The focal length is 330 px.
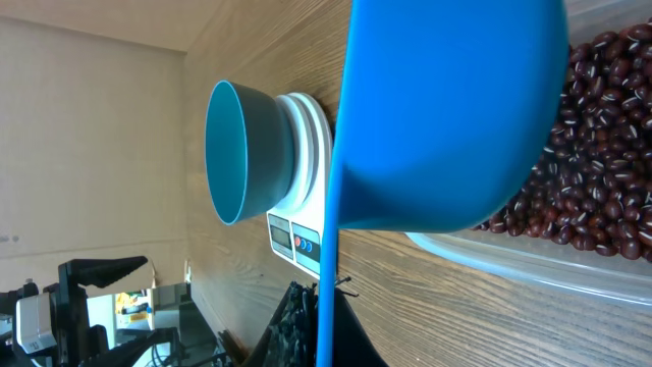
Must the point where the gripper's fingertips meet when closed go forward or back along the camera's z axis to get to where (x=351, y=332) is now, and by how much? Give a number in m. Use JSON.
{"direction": "back", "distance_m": 0.029}

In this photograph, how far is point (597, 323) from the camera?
176mm

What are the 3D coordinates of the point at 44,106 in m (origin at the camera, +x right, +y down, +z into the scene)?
(-0.761, -0.206, 0.893)

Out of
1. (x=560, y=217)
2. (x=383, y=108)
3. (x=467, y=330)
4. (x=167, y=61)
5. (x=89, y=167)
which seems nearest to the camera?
(x=383, y=108)

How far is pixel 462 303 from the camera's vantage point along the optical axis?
9.65 inches

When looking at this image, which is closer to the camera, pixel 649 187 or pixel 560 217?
pixel 649 187

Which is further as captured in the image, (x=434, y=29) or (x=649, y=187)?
(x=649, y=187)

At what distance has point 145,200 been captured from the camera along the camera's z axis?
107.6 cm

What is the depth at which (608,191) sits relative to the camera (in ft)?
0.472

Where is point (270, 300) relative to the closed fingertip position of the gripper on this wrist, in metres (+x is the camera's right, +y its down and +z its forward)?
(-0.087, 0.160, 0.450)

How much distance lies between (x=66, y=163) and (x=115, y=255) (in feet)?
1.021

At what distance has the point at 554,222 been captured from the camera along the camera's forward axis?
16.1 centimetres

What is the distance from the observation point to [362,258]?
342 mm

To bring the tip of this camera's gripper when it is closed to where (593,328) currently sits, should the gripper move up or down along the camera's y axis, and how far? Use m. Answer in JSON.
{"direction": "down", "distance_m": 0.045}

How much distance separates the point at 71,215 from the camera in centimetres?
96.5

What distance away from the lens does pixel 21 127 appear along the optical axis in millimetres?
871

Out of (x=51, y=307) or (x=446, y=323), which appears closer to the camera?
(x=446, y=323)

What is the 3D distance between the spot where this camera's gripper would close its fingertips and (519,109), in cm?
7.6

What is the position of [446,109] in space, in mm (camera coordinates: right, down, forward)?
(33, -19, 88)

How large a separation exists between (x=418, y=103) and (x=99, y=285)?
49.2 cm

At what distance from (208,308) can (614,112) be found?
3.170ft

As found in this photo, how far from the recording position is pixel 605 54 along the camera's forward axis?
0.146 metres

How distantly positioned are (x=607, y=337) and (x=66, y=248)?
3.985 feet

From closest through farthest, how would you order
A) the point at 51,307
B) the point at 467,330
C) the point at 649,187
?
the point at 649,187, the point at 467,330, the point at 51,307

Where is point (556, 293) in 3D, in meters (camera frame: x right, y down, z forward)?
(0.137, 0.065, 0.192)

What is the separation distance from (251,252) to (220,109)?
0.293m

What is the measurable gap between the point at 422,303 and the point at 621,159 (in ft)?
0.594
